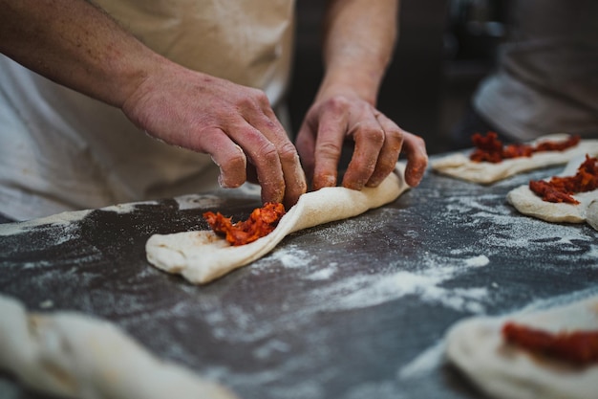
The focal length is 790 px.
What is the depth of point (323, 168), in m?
0.824
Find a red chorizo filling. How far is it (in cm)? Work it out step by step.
Location: (513, 150)
Edge pixels: (471, 153), (578, 143)
Size in pixels = sqrt((578 - 471)^2 + (153 - 143)^2) = 107 px
Physical size ≈ 13.9 cm
Distance = focal length * physical size / size in pixels = 790 * 13.9 / 107 = 102.6 cm
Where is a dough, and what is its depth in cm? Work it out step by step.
Location: (302, 215)
Edge pixels: (157, 267), (407, 185)
Size in pixels = sqrt((407 - 157)^2 + (267 - 185)^2) = 263 px
Physical size ≈ 24.2 cm
Distance = focal length * physical size / size in pixels = 790 * 24.2 / 263 = 72.7 cm
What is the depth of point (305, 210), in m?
0.765
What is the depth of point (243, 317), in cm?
62.2
